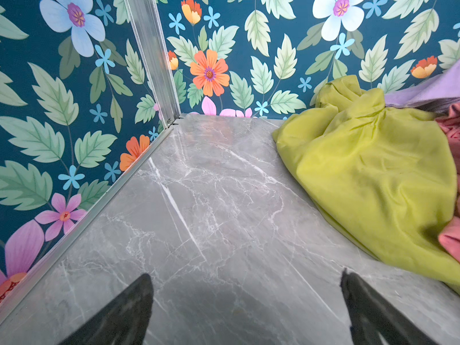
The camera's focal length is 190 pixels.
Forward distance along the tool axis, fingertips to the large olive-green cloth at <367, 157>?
Approximately 0.158 m.

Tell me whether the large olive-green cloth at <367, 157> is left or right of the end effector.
Right.

